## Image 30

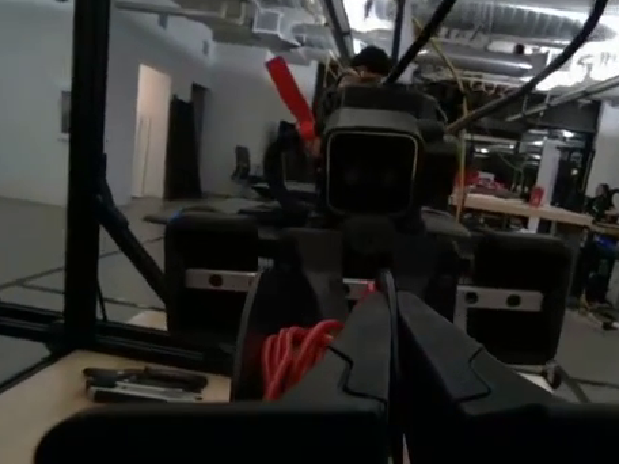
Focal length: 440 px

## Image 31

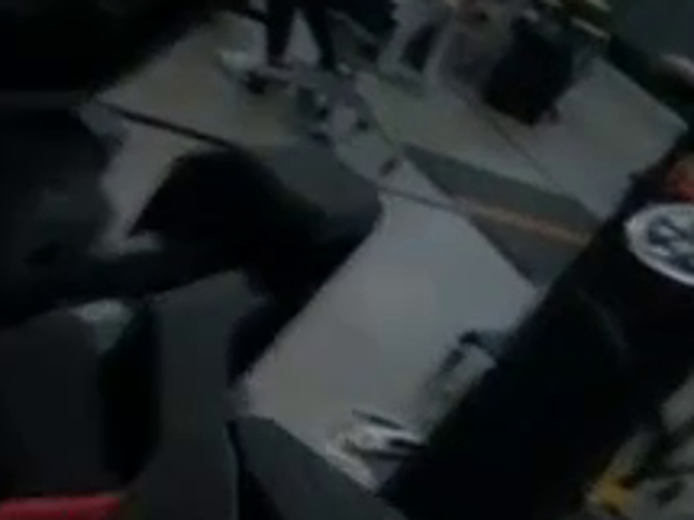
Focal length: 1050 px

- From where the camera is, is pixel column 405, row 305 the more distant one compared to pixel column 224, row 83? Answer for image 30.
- No.
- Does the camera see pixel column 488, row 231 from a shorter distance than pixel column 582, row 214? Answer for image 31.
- Yes.
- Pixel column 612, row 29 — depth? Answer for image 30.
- 3.88 m.
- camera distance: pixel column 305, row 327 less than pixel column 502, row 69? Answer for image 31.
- Yes.
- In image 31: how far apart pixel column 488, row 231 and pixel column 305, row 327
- 1.58 m.
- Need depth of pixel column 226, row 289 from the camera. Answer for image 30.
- 0.21 m.
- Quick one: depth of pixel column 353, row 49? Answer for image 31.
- 3.97 m.
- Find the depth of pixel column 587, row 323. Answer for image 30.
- 3.43 m.
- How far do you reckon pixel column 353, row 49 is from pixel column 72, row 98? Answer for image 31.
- 3.89 m.
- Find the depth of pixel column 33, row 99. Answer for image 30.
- 5.16 m.
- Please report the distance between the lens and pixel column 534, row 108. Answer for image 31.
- 5.34 m.
